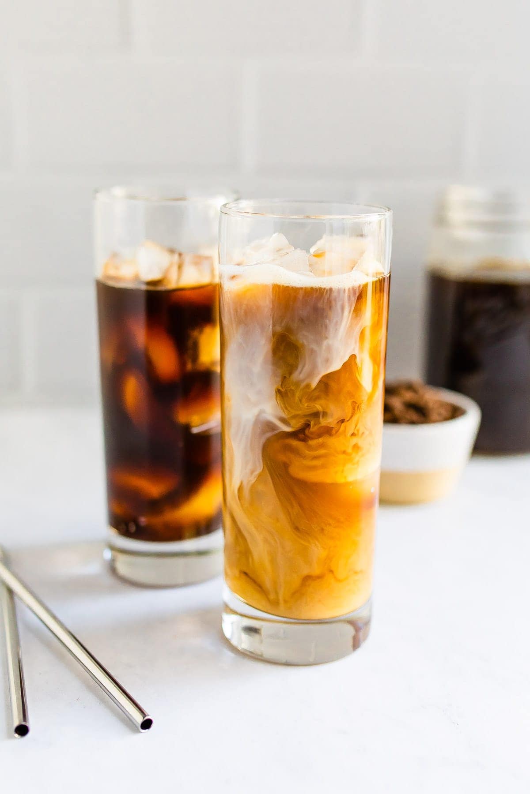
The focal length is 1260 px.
- Estimate the distance that separates the glass rim at x=255, y=203 and the clear glass tumbler at x=302, y=423. Report lengths in meters.
= 0.088
- Camera distance of the glass rim at x=255, y=203? Report lengths in meters.
= 0.467
- From this vantage point, how far off is the iced coffee at x=160, y=387? Report lengths in meters.
= 0.495
